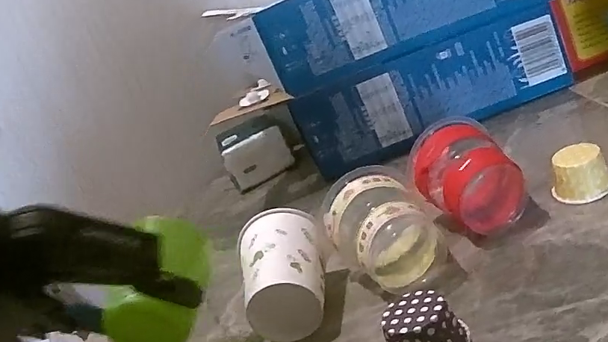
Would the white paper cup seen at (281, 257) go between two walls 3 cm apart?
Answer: no
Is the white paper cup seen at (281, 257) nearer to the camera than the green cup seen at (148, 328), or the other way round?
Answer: green cup
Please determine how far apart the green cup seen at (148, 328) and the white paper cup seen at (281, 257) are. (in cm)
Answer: 9.8
